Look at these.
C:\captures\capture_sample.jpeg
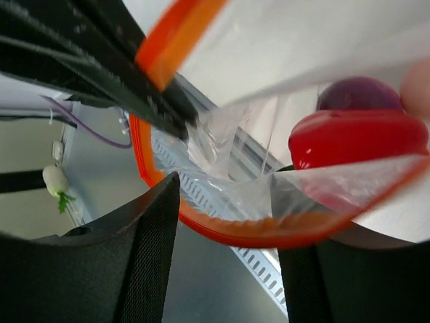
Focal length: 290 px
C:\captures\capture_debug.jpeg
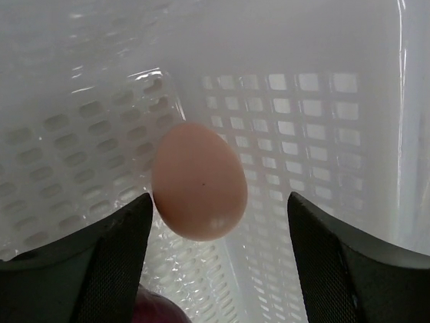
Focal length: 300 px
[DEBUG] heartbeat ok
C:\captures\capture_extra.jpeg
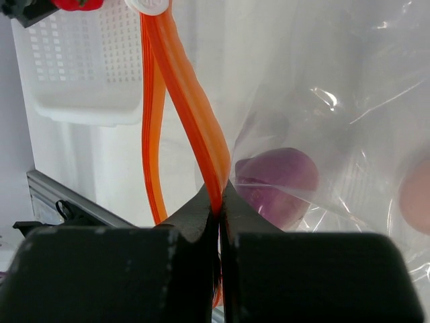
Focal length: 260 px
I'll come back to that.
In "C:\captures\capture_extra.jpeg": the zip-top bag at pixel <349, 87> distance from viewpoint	9.5 inches.
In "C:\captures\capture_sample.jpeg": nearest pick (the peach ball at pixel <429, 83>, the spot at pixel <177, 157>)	The peach ball at pixel <429, 83>.
